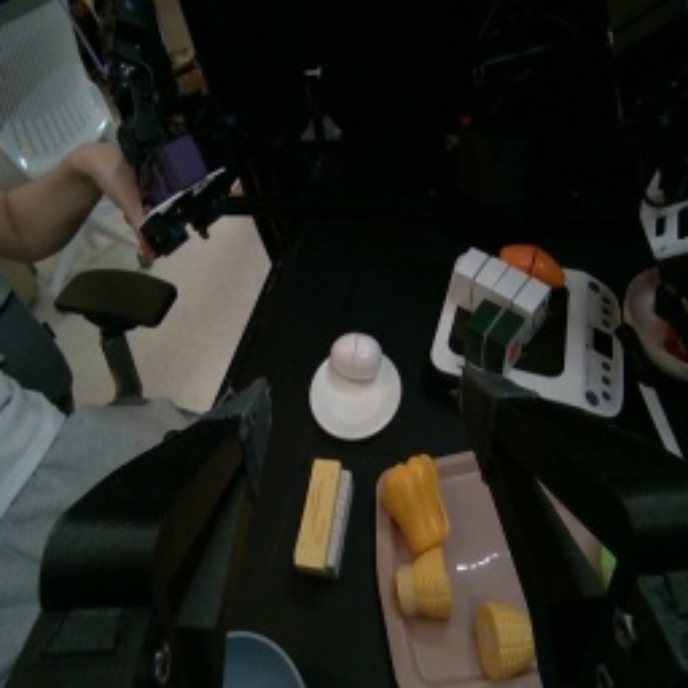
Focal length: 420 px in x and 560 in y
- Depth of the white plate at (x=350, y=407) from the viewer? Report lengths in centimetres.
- The camera is 44 cm from the white plate at (x=350, y=407).
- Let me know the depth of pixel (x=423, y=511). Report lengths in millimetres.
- I'd estimate 341 mm.
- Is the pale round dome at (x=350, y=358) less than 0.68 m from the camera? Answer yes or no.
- yes
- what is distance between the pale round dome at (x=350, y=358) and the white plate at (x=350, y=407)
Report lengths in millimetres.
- They're about 38 mm apart.
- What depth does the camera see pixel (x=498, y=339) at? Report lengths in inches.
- Pixel (x=498, y=339) sits about 15 in away.
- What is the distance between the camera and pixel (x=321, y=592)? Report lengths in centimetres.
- 34 cm from the camera.
